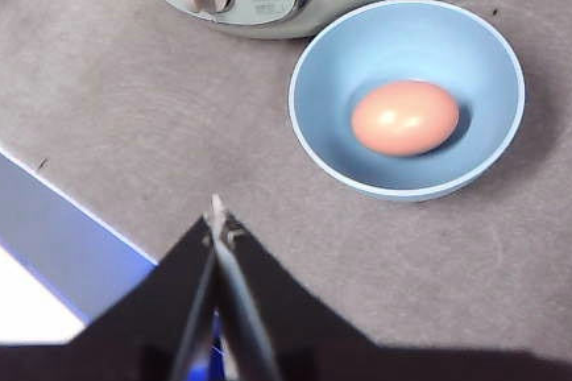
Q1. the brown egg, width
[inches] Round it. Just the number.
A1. 2

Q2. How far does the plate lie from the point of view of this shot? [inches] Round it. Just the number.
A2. 14

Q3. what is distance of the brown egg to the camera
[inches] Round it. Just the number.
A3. 13

